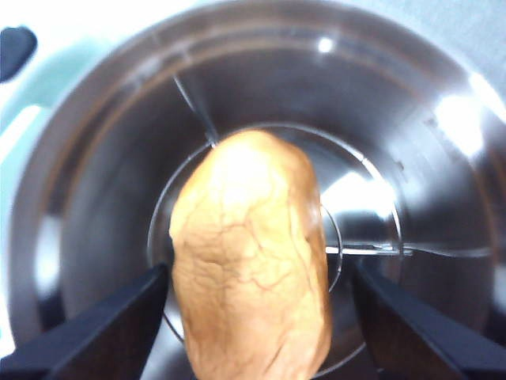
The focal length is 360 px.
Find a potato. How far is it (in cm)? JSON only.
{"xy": [247, 231], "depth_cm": 10.3}
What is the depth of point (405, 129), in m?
0.13
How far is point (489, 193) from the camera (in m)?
0.11
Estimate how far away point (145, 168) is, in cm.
14.2
